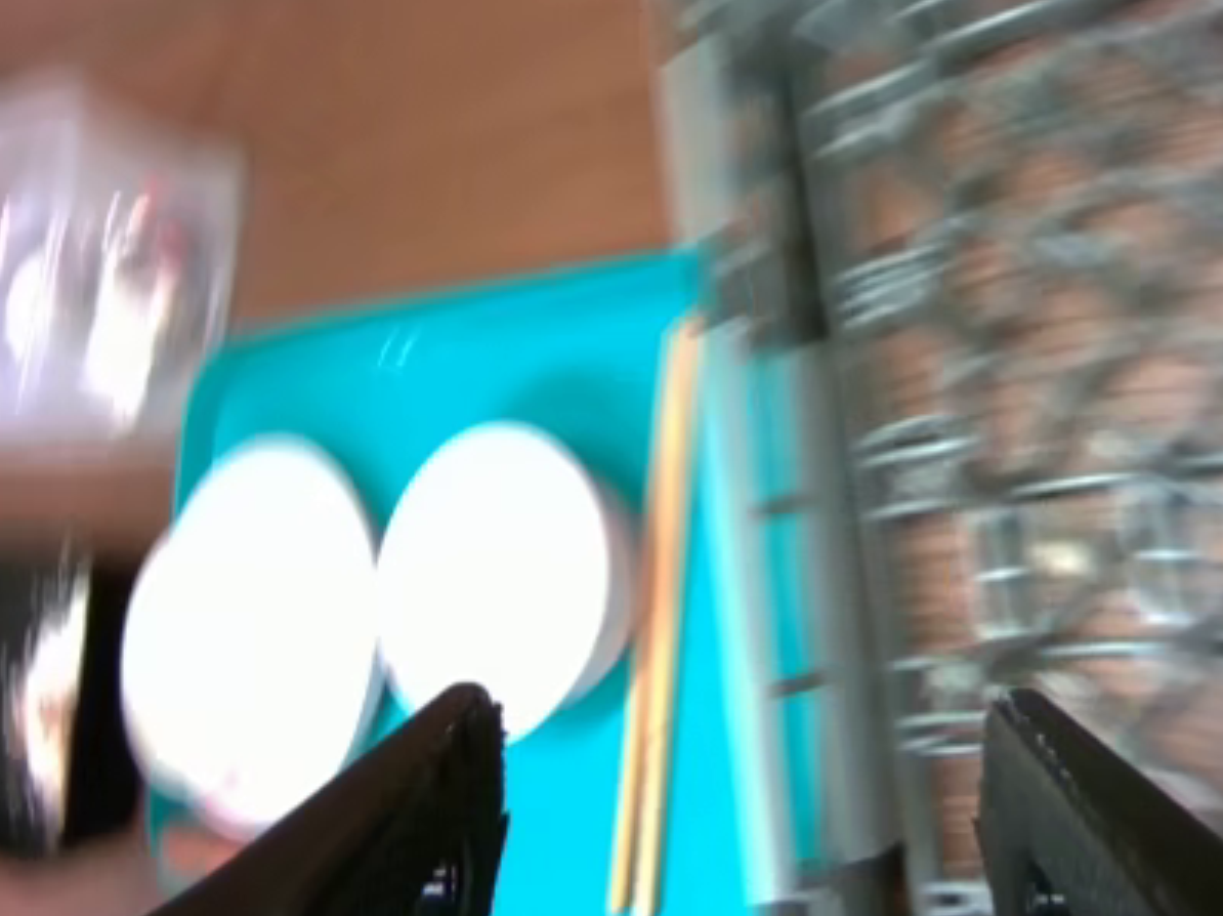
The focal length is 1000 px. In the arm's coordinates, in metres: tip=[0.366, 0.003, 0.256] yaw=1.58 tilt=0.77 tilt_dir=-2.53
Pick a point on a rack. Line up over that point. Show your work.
Rack: at (1209, 287)
Where the gripper would land: (1134, 613)
Gap right in the picture ≈ 0.030 m
Gap up in the picture ≈ 0.104 m
Picture right, in the arm's axes = (cos(yaw), sin(yaw)) = (cos(1.58), sin(1.58)) = (-0.009, 1.000)
Picture up, in the arm's axes = (-sin(yaw), cos(yaw)) = (-1.000, -0.009)
Move = gap right · picture right + gap up · picture up = 0.030 · (-0.009, 1.000) + 0.104 · (-1.000, -0.009) = (-0.104, 0.029) m
Target = tip + move = (0.366, 0.003) + (-0.104, 0.029) = (0.262, 0.032) m
Distance to move = √((-0.104)² + 0.029²) = 0.108 m
Lined up before the move (within 0.02 m)? 0.108 ≥ 0.02, so no
